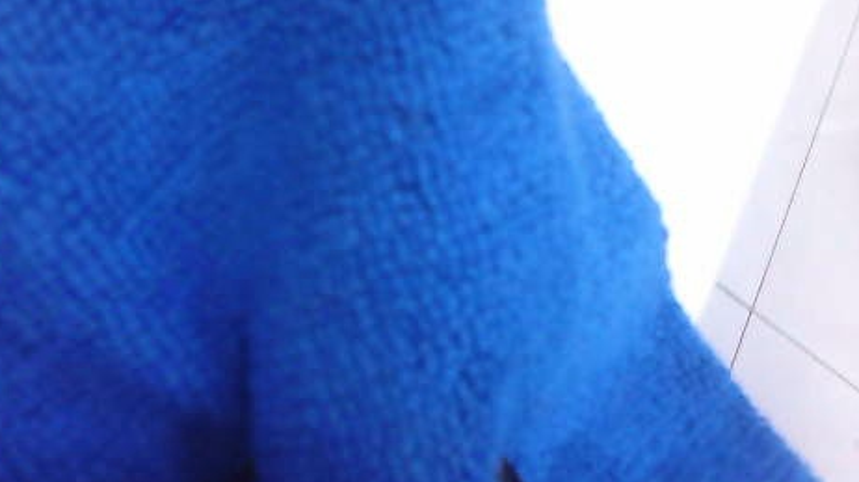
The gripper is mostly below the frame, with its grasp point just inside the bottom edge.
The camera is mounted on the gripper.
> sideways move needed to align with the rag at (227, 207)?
Left 1.6 centimeters
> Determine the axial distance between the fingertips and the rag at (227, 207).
0.9 centimeters
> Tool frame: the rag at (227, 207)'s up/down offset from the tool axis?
Up 2.9 centimeters
